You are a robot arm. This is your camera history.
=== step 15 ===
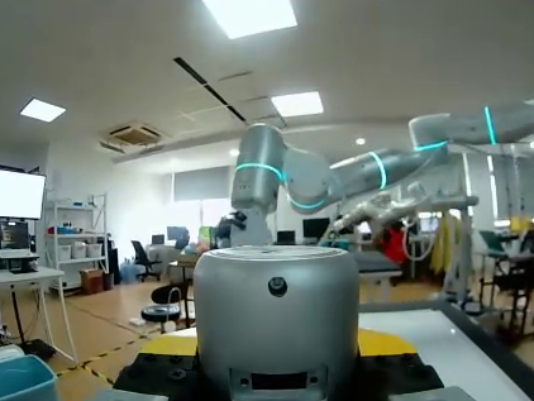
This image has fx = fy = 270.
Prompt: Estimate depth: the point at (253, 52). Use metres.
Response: 2.25 meters.

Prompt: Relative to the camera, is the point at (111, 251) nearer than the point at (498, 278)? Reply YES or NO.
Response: NO.

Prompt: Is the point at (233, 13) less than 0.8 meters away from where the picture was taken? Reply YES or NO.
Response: NO.

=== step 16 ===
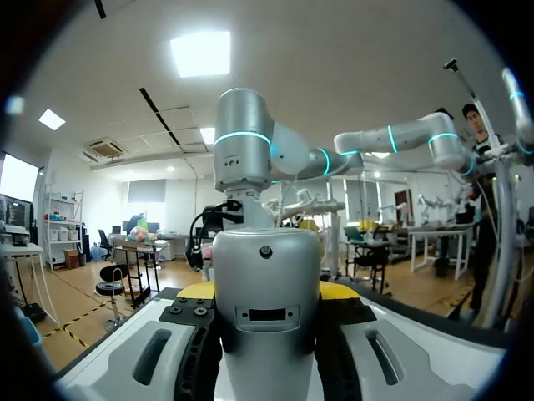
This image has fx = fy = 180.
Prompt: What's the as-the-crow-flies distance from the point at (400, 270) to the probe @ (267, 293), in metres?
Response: 3.58 meters.

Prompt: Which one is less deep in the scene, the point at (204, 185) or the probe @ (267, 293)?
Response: The probe @ (267, 293).

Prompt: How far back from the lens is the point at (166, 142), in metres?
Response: 2.93 meters.

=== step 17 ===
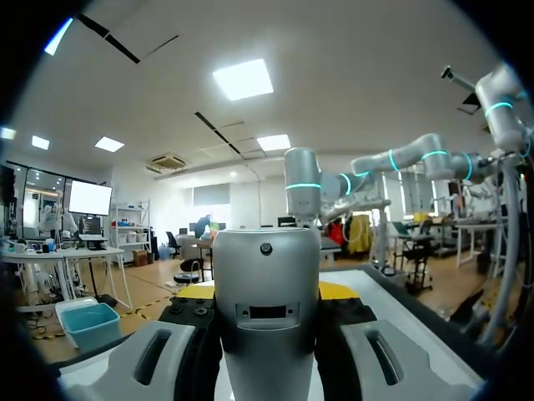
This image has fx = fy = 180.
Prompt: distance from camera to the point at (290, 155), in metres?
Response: 0.48 meters.

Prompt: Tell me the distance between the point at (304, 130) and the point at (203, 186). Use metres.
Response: 3.99 meters.

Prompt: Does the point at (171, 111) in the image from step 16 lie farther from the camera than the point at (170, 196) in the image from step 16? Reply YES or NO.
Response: NO.

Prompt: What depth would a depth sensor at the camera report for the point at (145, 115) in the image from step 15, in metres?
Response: 3.37 meters.

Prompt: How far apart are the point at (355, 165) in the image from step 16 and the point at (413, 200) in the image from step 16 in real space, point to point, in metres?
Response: 5.69 meters.

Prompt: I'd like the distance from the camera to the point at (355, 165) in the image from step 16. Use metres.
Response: 0.57 meters.

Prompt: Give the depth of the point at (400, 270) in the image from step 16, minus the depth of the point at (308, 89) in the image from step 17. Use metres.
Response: 0.57 meters.

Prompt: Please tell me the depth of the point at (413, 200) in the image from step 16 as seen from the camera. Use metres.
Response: 4.33 meters.

